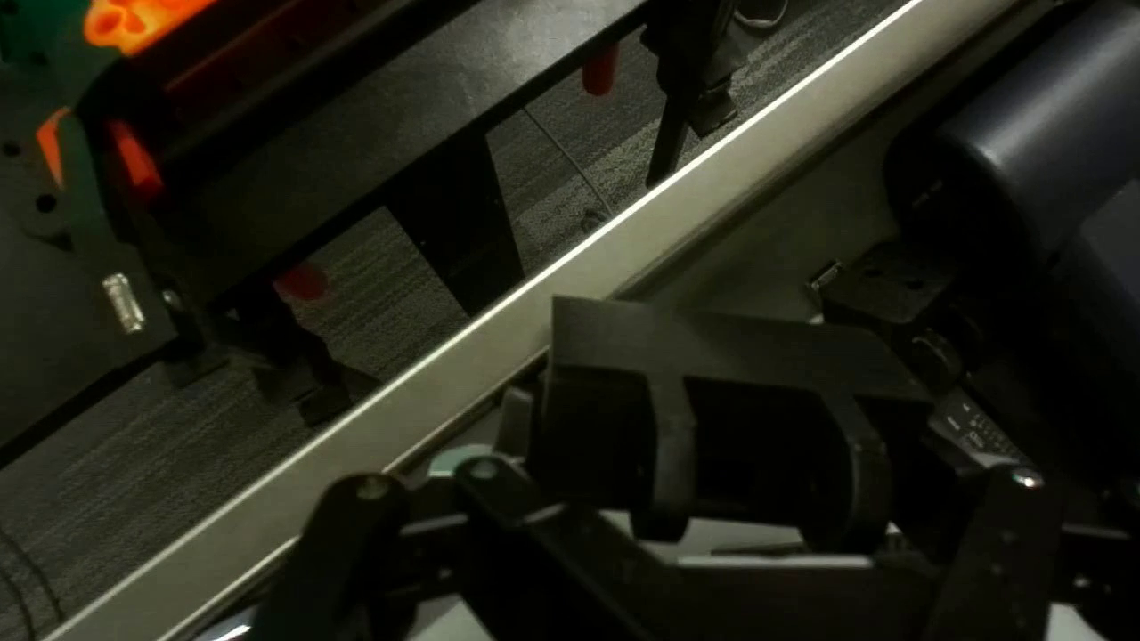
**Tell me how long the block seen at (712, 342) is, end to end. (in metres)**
About 0.06 m

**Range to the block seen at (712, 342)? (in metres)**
About 0.14 m

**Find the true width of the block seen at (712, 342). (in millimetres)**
About 45 mm

